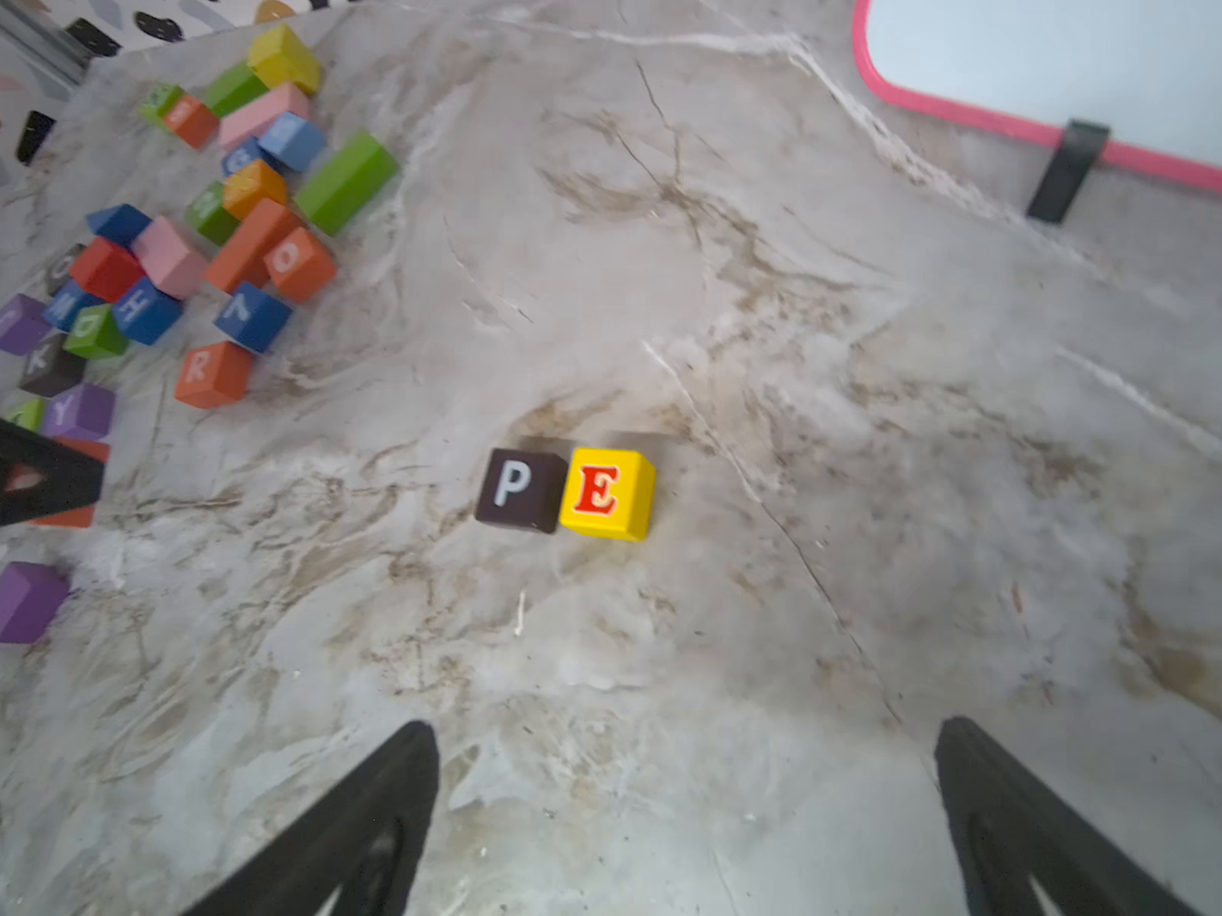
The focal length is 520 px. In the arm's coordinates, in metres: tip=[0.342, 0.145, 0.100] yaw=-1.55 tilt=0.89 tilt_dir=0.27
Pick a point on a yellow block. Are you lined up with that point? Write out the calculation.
Yellow block: at (610, 478)
Where the gripper would land if lowered straight down: (763, 719)
Offset right in the picture ≈ -0.051 m
Offset up in the picture ≈ 0.075 m
Picture right, in the arm's axes = (cos(yaw), sin(yaw)) = (cos(-1.55), sin(-1.55)) = (0.021, -1.000)
Picture up, in the arm's axes = (-sin(yaw), cos(yaw)) = (1.000, 0.021)
Move = offset right × picture right + offset up × picture up = -0.051 × (0.021, -1.000) + 0.075 × (1.000, 0.021) = (0.074, 0.053) m
Goal = tip + move = (0.342, 0.145) + (0.074, 0.053) = (0.416, 0.198) m
Length of the move = √(0.074² + 0.053²) = 0.091 m
Lined up (within 0.02 m)? 0.091 ≥ 0.02, so no
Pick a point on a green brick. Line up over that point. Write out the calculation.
Green brick: at (360, 166)
Where the gripper would land if lowered straight down: (763, 719)
Offset right in the picture ≈ -0.224 m
Offset up in the picture ≈ 0.272 m
Picture right, in the arm's axes = (cos(yaw), sin(yaw)) = (cos(-1.55), sin(-1.55)) = (0.021, -1.000)
Picture up, in the arm's axes = (-sin(yaw), cos(yaw)) = (1.000, 0.021)
Move = offset right × picture right + offset up × picture up = -0.224 × (0.021, -1.000) + 0.272 × (1.000, 0.021) = (0.267, 0.230) m
Goal = tip + move = (0.342, 0.145) + (0.267, 0.230) = (0.609, 0.375) m
Length of the move = √(0.267² + 0.230²) = 0.352 m
Already lined up (within 0.02 m)? 0.352 ≥ 0.02, so no
